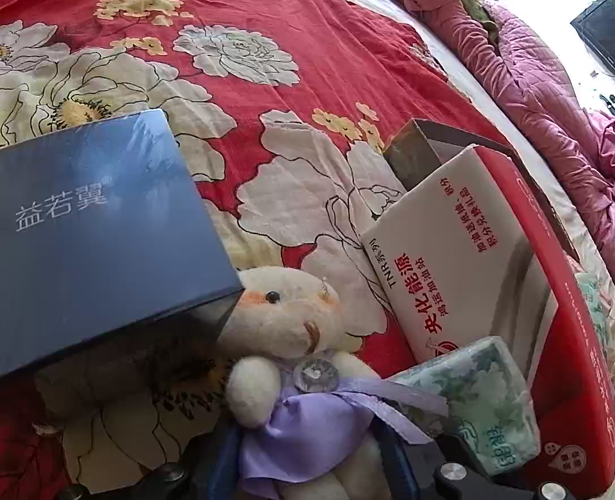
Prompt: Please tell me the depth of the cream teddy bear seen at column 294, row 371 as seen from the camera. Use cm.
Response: 10.5 centimeters

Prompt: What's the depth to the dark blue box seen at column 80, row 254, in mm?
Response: 69 millimeters

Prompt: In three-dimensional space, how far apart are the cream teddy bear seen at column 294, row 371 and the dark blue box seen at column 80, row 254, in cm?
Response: 7.2 centimeters

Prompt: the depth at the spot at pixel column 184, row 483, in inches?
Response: 2.6 inches

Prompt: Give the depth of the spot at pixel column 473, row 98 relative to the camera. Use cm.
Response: 56.6 centimeters

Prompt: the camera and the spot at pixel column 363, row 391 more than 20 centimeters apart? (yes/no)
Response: no

